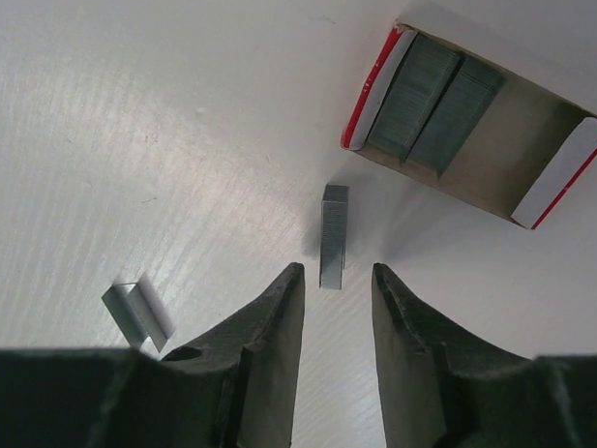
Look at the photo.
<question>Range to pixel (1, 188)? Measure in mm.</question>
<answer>Looks like 166mm.</answer>
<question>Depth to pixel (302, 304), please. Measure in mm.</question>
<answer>Pixel (302, 304) sits about 135mm away.</answer>
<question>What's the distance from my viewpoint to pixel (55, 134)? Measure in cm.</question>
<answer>About 15.0cm.</answer>
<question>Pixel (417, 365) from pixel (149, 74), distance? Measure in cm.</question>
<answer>About 11.6cm.</answer>
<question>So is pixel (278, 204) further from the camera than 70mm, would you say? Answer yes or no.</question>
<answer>yes</answer>
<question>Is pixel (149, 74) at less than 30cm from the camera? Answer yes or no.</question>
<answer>yes</answer>
